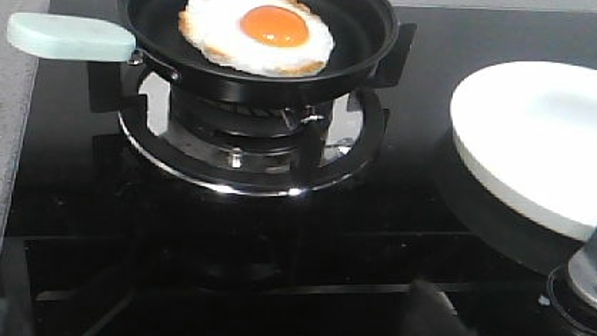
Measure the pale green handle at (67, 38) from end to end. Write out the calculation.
Actual span ≈ 6.1 cm
Edges: (8, 32), (134, 45)
Span in pixels = √((134 − 8)² + (45 − 32)²) = 127 px
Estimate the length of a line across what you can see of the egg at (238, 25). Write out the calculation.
Actual span ≈ 9.5 cm
Edges: (184, 9), (329, 53)
Span in pixels = √((329 − 184)² + (53 − 9)²) = 152 px
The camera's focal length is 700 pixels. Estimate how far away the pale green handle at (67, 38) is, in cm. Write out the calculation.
Depth = focal length × actual span ÷ span in pixels = 700 × 6.1 ÷ 127 = 33.6 cm
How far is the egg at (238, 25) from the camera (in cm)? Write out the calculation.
Depth = focal length × actual span ÷ span in pixels = 700 × 9.5 ÷ 152 = 43.8 cm
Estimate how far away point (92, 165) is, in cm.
42.5
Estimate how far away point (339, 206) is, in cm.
41.5
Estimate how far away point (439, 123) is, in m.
0.490
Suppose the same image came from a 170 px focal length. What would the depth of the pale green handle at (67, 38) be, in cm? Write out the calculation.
Depth = focal length × actual span ÷ span in pixels = 170 × 6.1 ÷ 127 = 8.2 cm
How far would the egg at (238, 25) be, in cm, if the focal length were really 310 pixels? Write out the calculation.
Depth = focal length × actual span ÷ span in pixels = 310 × 9.5 ÷ 152 = 19.4 cm
